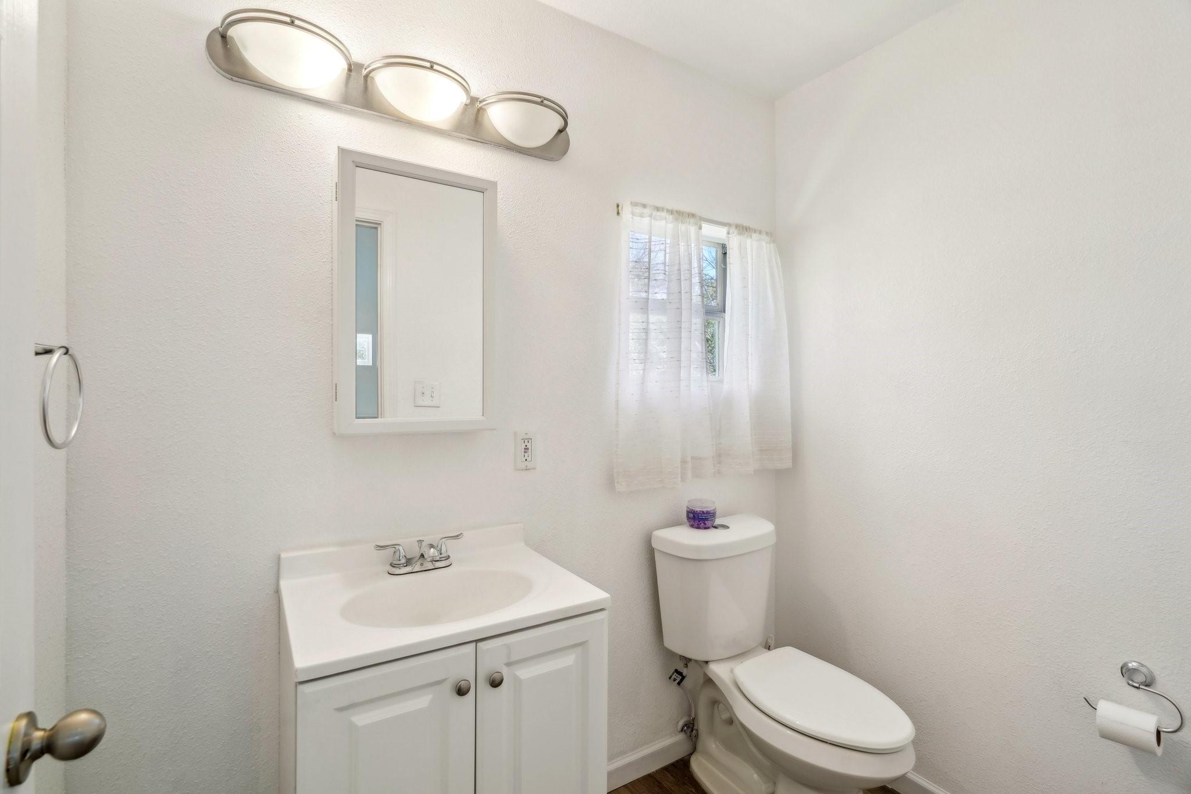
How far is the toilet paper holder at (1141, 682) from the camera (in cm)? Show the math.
Edge pixels: (1085, 697), (1181, 730)
Physical size ≈ 23.9 cm
Size in pixels = √((1181 - 1085)² + (730 - 697)²) = 102 px
Focal length ≈ 530 px
Distance = focal length × physical size / size in pixels = 530 × 23.9 / 102 = 124.2 cm
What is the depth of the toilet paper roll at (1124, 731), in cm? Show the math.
Edge pixels: (1095, 717), (1160, 736)
Physical size ≈ 15.9 cm
Size in pixels = √((1160 - 1095)² + (736 - 717)²) = 68 px
Distance = focal length × physical size / size in pixels = 530 × 15.9 / 68 = 123.9 cm
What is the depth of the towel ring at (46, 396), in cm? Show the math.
Edge pixels: (56, 345), (65, 448)
Physical size ≈ 16.1 cm
Size in pixels = √((65 - 56)² + (448 - 345)²) = 103 px
Distance = focal length × physical size / size in pixels = 530 × 16.1 / 103 = 82.8 cm
